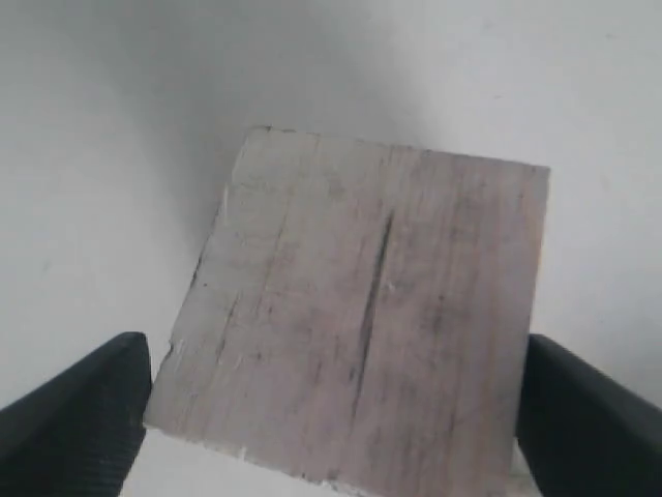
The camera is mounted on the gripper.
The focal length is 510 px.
- the thin dark slit at pixel (374,281) vs the surface at (182,63) closest: The thin dark slit at pixel (374,281).
- the surface at (351,425) depth: 10.5 centimetres.
- measured depth of the surface at (132,347): 10.8 centimetres.
- distance from the thin dark slit at pixel (374,281) to the surface at (132,347): 5.4 centimetres.
- lens-to-surface at (553,347) distance: 10.9 centimetres.
- deeper of the surface at (619,429) and the surface at (439,351): The surface at (439,351).
- point-to-point distance the surface at (488,175)–the surface at (439,351): 4.3 centimetres.
- the surface at (488,175) depth: 12.1 centimetres.
